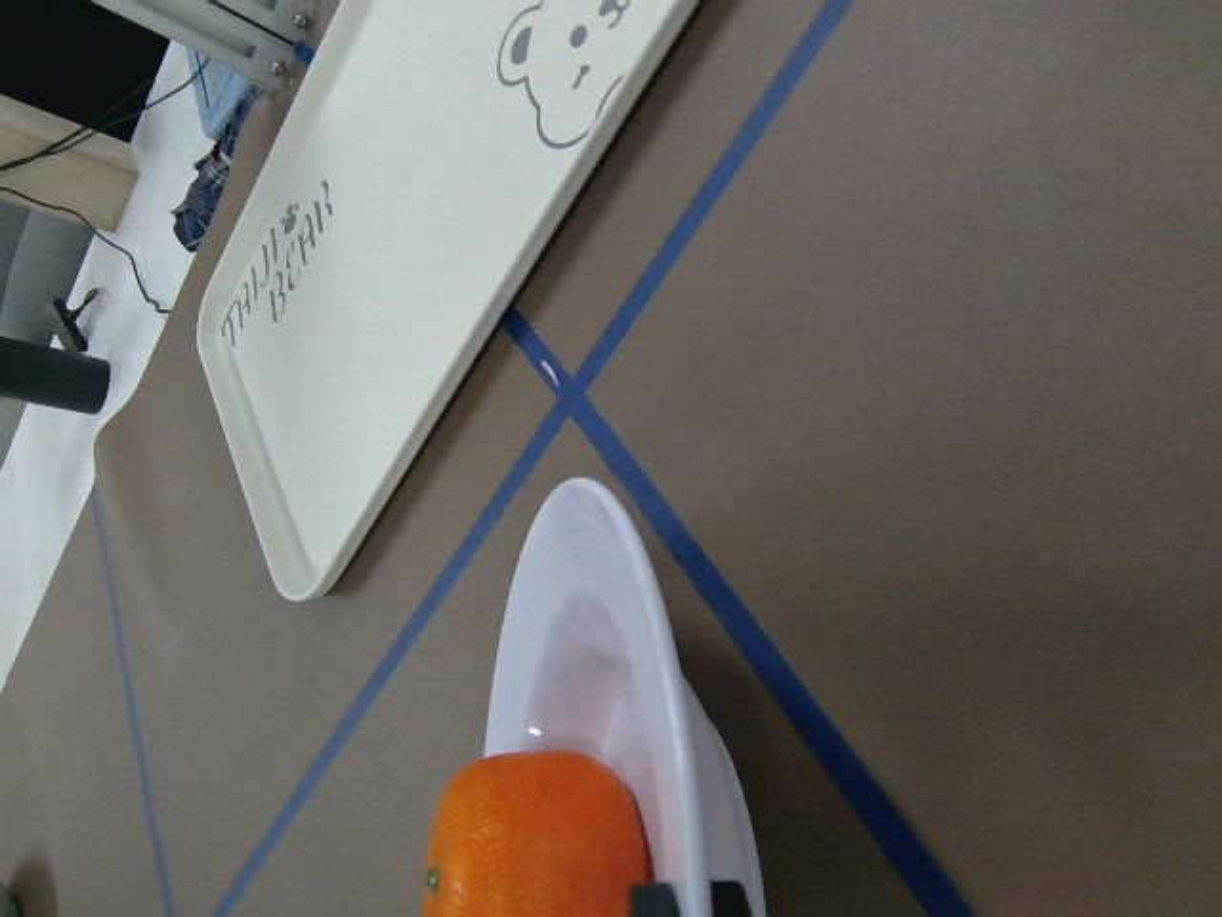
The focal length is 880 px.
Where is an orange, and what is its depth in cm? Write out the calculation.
Position in the image: (537, 835)
Endpoints: (430, 833), (644, 833)
Size in pixels = 644 - 430 = 214 px
Physical size ≈ 4.9 cm
Distance from the camera = focal length · physical size / size in pixels = 880 · 4.9 / 214 = 20.1 cm
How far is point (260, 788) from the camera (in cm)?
44.2
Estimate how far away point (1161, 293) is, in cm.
19.8
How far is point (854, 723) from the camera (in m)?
0.23
